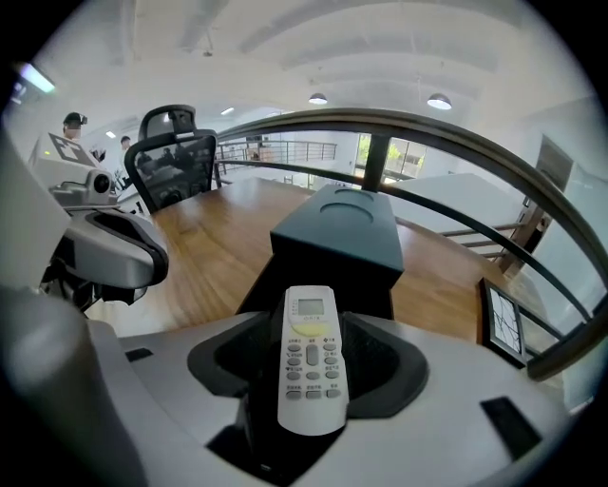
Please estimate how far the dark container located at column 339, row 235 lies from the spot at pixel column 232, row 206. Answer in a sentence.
The vector from the dark container located at column 339, row 235 to the spot at pixel column 232, row 206 has a length of 344 millimetres.
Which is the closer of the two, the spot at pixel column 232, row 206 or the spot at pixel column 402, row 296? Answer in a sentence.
Of the spot at pixel column 402, row 296 and the spot at pixel column 232, row 206, the one nearer the lens is the spot at pixel column 402, row 296.
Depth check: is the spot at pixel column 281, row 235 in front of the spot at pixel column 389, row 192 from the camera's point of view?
Yes
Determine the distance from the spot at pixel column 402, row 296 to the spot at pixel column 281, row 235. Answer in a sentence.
In the real scene, the spot at pixel column 402, row 296 and the spot at pixel column 281, row 235 are separated by 177 millimetres, point to point.
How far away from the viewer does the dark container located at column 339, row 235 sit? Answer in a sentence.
The dark container located at column 339, row 235 lies at roughly 157 millimetres from the camera.
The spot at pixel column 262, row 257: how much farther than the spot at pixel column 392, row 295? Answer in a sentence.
Relative to the camera, the spot at pixel column 262, row 257 is deeper than the spot at pixel column 392, row 295 by 55 millimetres.
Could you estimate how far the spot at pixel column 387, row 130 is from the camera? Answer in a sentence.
The camera is separated from the spot at pixel column 387, row 130 by 317 millimetres.
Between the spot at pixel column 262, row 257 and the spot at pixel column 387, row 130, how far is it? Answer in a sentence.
The real-world distance between the spot at pixel column 387, row 130 and the spot at pixel column 262, row 257 is approximately 467 millimetres.
